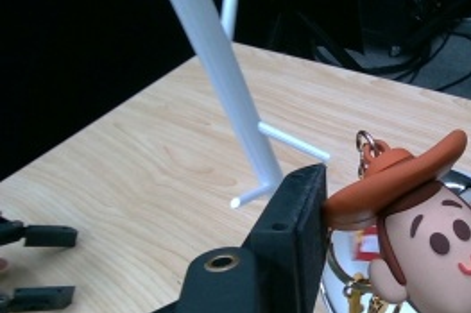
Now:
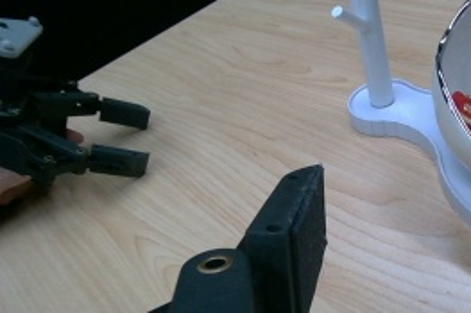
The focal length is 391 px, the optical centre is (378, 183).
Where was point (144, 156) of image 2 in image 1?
[69, 290]
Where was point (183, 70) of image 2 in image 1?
[114, 174]
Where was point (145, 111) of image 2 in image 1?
[73, 232]
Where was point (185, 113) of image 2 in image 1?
[114, 229]
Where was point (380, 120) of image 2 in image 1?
hidden
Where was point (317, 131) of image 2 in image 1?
hidden
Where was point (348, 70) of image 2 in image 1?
hidden
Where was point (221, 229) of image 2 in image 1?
out of view
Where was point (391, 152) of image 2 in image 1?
hidden
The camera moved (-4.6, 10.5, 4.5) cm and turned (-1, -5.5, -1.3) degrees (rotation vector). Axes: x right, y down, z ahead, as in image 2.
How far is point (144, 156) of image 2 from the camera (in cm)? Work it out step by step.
Same point in image 1: (69, 290)
Lens distortion: small
With the camera's turn undone = (69, 290) rotated by (1, 5.5, 1.3) degrees = (125, 270)
Disparity in y = 270 − 156 = 114 px
Pixels from centre = 270 − 183 = 87 px
Depth = (focal length × move down − pixels from centre × move ahead) / disparity = (391 × 10.5 − 87 × 4.5) / 114 = (4105.5 − 391.5) / 114 = 3714 / 114 = 32.6 cm
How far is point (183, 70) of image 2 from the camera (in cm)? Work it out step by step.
Same point in image 1: (114, 174)
Lens distortion: small
With the camera's turn undone = (114, 174) rotated by (1, 5.5, 1.3) degrees = (166, 163)
Disparity in y = 163 − 70 = 93 px
Pixels from centre = 163 − 183 = -20 px
Depth = (focal length × move down − pixels from centre × move ahead) / disparity = (391 × 10.5 − (-20) × 4.5) / 93 = (4105.5 − (-90)) / 93 = 4195.5 / 93 = 45.1 cm
